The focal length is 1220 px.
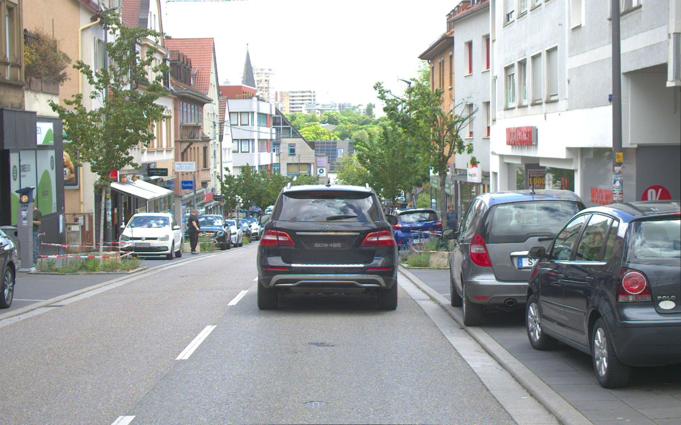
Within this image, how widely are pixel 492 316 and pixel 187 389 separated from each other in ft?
17.2

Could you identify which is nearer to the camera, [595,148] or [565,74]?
[595,148]

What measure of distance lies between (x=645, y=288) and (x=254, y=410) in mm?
3073

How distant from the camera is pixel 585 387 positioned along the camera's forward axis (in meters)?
9.85

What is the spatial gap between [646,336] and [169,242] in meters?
29.2

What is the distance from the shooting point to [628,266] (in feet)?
30.3

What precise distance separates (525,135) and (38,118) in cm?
1551

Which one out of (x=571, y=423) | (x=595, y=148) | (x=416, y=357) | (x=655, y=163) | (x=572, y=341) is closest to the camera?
(x=571, y=423)

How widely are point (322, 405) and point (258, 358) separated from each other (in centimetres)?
261

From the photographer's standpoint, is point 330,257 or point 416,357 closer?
point 416,357

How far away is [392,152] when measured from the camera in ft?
161

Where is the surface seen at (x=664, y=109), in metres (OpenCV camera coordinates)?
(6.96, -2.08, 25.95)

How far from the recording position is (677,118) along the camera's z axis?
2596 centimetres

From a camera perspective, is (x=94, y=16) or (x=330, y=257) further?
(x=94, y=16)

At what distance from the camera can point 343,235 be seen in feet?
50.8

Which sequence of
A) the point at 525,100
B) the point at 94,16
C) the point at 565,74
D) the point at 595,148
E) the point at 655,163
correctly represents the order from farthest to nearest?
the point at 94,16 → the point at 525,100 → the point at 565,74 → the point at 595,148 → the point at 655,163

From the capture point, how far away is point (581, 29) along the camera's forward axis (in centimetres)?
3120

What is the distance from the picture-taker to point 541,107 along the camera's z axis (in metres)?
37.1

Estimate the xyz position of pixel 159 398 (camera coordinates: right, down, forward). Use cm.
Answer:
(-139, 148, 948)

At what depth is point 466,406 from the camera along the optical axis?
30.3ft

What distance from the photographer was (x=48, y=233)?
96.6 feet

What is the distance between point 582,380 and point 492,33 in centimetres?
4274

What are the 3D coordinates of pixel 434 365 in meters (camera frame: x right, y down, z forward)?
(0.90, 1.46, 11.34)
